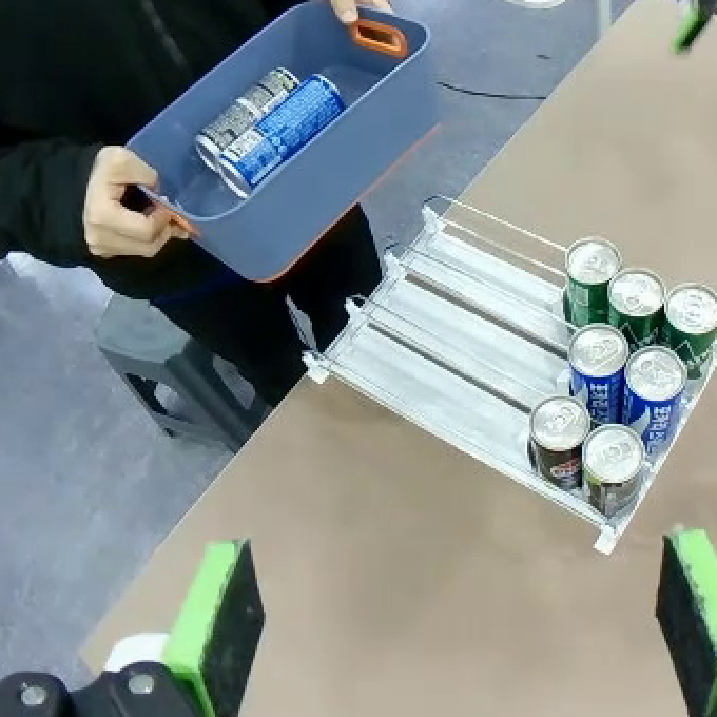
Question: Determine whether the blue can at <656, 376> is wider than 3.1 centimeters. Yes or no?
Answer: Yes

